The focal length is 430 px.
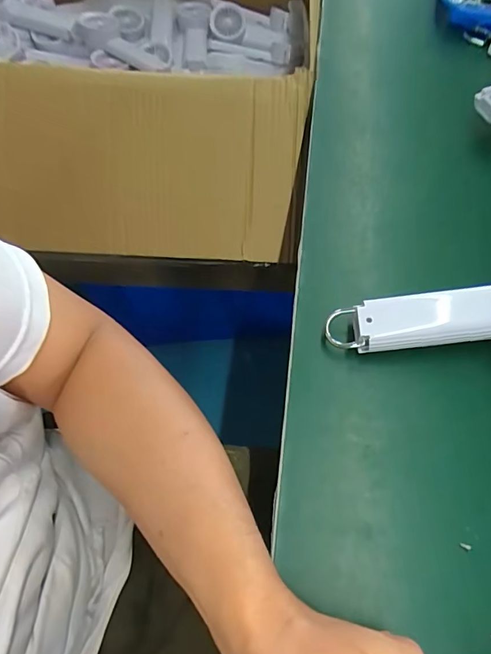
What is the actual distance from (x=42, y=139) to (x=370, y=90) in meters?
0.423

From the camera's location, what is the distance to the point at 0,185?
0.714 m

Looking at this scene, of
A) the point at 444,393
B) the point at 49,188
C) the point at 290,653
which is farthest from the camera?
the point at 49,188

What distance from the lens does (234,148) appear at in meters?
0.603

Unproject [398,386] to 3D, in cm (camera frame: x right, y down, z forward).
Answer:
(12.0, 4.8, 32.0)

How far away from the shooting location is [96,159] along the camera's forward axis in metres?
0.645

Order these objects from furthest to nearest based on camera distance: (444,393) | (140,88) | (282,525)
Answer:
(140,88), (444,393), (282,525)

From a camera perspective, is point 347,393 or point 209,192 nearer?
point 347,393

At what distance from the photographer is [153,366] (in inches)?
13.16

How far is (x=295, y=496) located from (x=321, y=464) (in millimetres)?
29

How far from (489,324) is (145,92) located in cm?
47.7

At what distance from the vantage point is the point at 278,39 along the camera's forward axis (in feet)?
2.862

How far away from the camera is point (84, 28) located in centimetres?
82.8

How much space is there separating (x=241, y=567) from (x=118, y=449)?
120 millimetres

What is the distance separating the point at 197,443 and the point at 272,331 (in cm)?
92.1

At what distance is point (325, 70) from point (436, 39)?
5.63 inches

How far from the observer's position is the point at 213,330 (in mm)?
1234

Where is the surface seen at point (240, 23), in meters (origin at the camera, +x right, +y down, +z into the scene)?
(0.000, -0.527, 0.858)

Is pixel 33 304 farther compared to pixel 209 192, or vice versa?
pixel 209 192

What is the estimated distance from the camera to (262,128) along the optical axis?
56.3 centimetres

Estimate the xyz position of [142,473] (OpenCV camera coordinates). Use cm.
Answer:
(-6.6, 9.8, 28.1)

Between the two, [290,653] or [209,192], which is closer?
[290,653]

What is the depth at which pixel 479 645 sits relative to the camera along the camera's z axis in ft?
0.742
